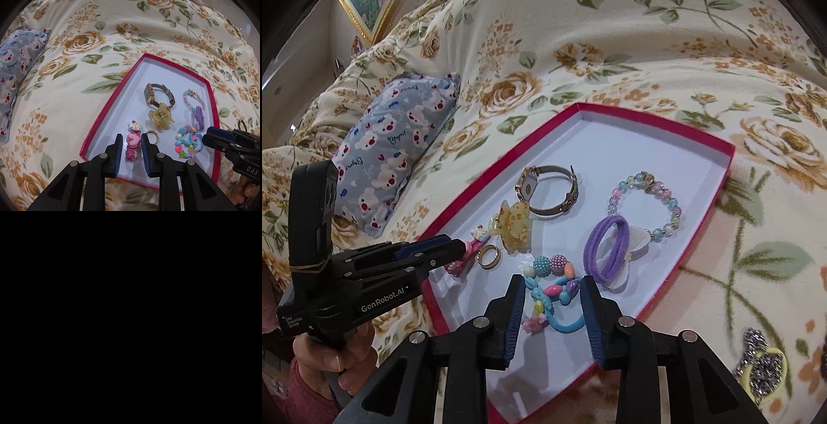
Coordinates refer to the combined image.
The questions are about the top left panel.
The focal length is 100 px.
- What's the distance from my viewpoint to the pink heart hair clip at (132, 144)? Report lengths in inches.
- About 5.0 in.
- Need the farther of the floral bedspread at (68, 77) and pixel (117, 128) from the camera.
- My answer is the floral bedspread at (68, 77).
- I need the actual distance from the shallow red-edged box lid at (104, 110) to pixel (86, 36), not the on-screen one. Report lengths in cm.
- About 37.4 cm.
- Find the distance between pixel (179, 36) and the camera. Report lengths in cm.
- Depth: 33.8 cm.
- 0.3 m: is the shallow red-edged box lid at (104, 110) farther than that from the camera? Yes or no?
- No
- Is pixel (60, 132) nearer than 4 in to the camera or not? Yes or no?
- No
